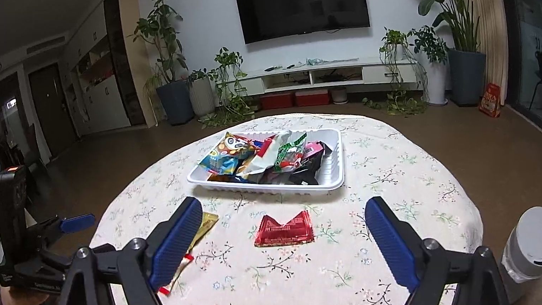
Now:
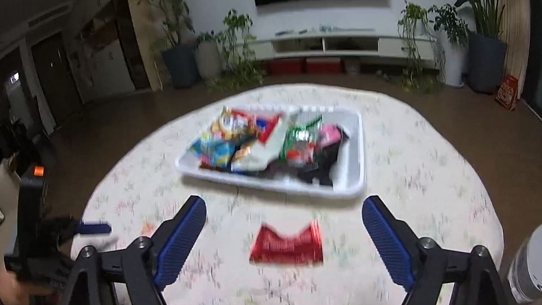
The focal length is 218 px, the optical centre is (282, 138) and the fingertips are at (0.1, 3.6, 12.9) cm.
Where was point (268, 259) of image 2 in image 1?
[270, 242]
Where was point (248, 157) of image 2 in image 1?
[249, 167]
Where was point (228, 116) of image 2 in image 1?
[231, 137]
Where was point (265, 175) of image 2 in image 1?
[263, 181]
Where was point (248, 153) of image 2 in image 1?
[249, 165]
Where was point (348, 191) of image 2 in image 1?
[330, 187]
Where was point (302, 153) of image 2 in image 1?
[292, 162]
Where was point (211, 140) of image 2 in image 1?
[219, 155]
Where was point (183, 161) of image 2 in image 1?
[194, 175]
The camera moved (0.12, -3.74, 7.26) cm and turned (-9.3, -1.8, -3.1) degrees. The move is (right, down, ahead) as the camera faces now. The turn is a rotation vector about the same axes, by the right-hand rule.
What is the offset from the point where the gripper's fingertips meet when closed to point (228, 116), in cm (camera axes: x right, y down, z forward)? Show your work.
Match in image 1: (231, 137)
Lens distortion: small
With the camera's turn undone = (231, 137) rotated by (9.3, 1.8, 3.1) degrees = (239, 99)
Disparity in y = 99 - 116 = -17 px
Pixels from centre = 99 - 138 = -39 px
Depth = (focal length * move down - pixels from centre * move ahead) / disparity = (218 * (-3.74) - (-39) * 7.26) / (-17) = (-815.32 - (-283.14)) / (-17) = -532.18 / (-17) = 31.3 cm
Right of the camera: about -8.0 cm
Down from the camera: about -3.4 cm
From the fingertips = (right, down, depth) - fingertips = (-8.0, -3.4, 31.3) - (0.1, 3.6, 12.9) = (-8.1, -7.0, 18.4) cm
Between the fingers? no
